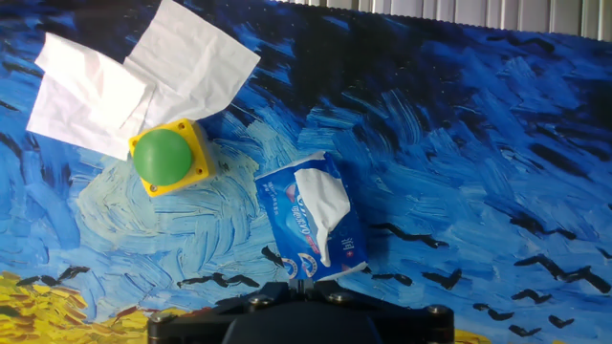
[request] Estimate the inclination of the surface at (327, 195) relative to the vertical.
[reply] 49 deg
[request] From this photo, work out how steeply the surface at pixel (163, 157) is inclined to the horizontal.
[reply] 8 deg
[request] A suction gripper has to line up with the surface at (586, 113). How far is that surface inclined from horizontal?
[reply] 0 deg
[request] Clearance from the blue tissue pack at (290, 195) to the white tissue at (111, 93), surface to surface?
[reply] 7.0 inches
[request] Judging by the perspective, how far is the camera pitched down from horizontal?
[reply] 89 deg
